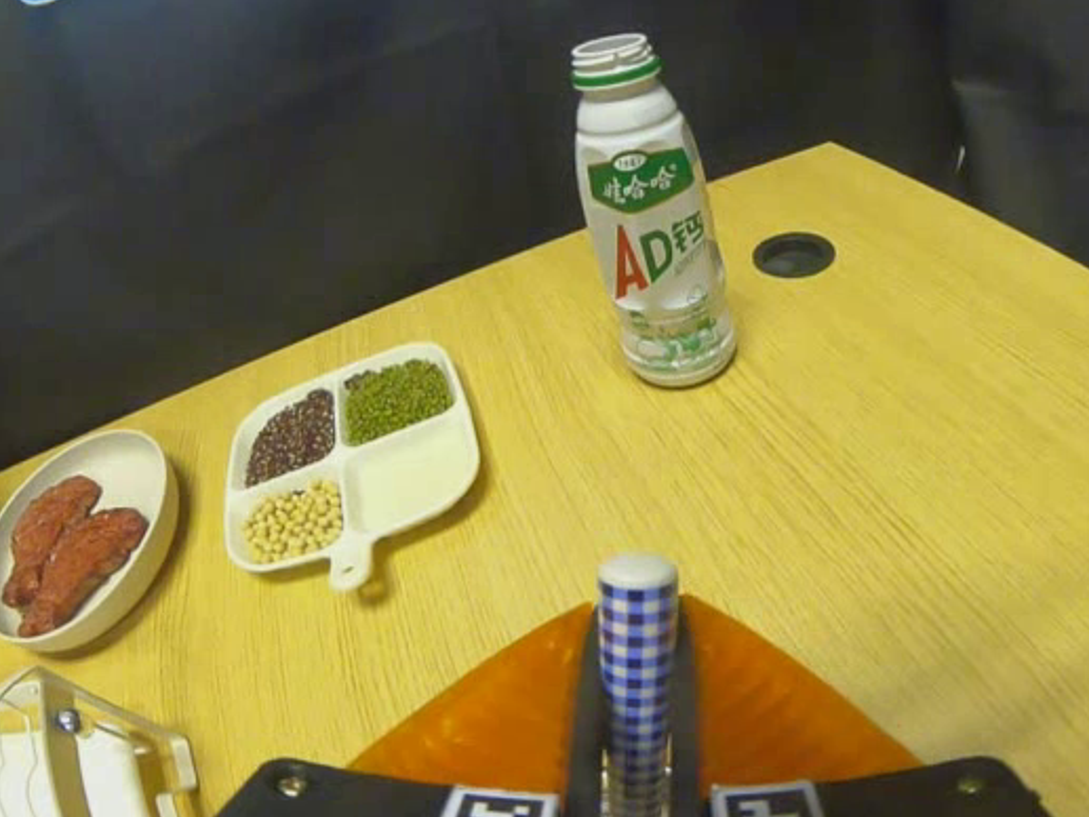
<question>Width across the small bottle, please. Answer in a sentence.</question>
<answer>The real width of the small bottle is roughly 5.2 centimetres.</answer>
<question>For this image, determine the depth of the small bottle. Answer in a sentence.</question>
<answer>The small bottle lies at roughly 26.9 centimetres from the camera.</answer>
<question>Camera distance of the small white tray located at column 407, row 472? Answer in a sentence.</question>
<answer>The distance from the camera to the small white tray located at column 407, row 472 is 32.3 centimetres.</answer>
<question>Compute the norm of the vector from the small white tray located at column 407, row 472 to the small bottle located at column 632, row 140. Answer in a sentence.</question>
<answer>The actual distance between the small white tray located at column 407, row 472 and the small bottle located at column 632, row 140 is close to 21.0 centimetres.</answer>
